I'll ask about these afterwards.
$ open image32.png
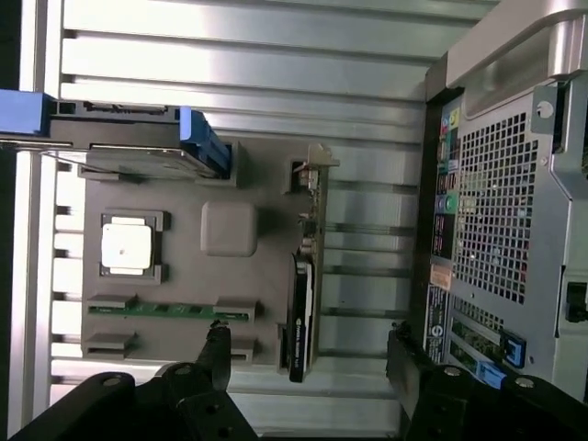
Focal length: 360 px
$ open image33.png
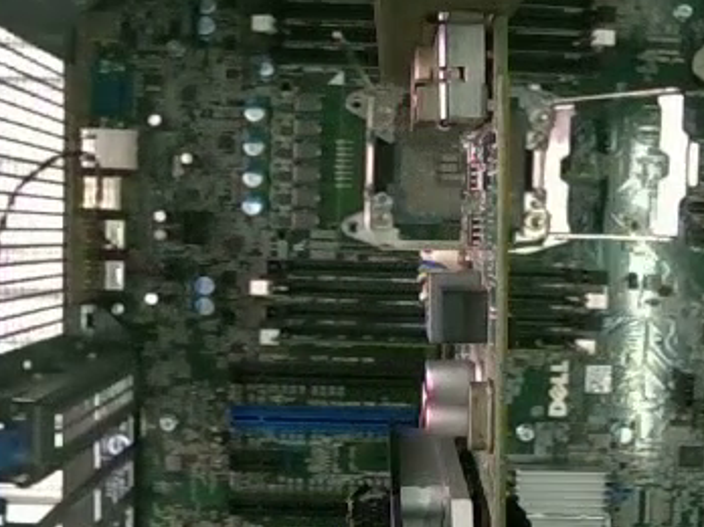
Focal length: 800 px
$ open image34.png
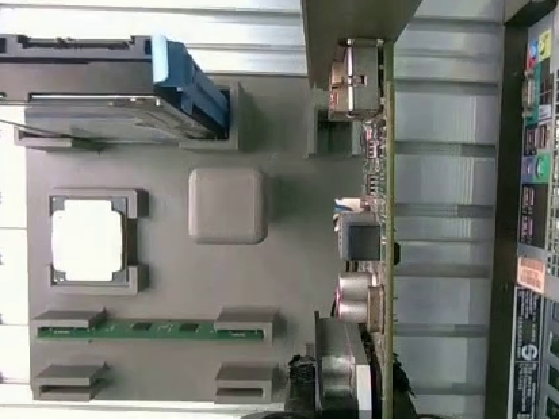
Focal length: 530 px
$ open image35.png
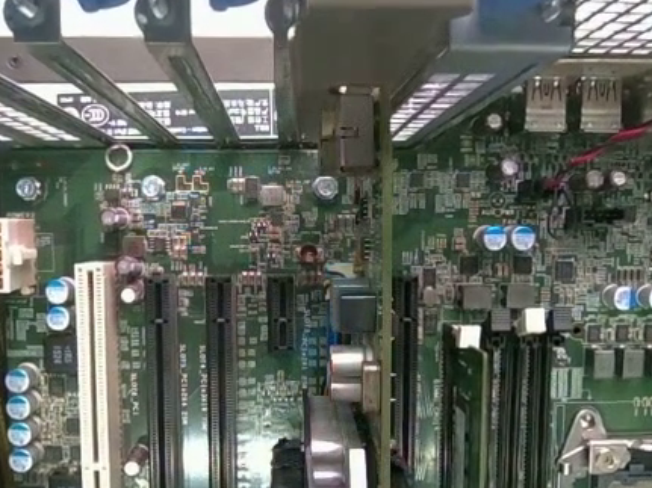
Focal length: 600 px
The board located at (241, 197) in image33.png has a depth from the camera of 0.364 metres.
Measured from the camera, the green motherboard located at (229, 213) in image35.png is 0.202 metres away.
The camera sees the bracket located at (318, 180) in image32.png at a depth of 0.252 metres.
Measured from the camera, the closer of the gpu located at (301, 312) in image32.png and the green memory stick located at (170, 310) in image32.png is the gpu.
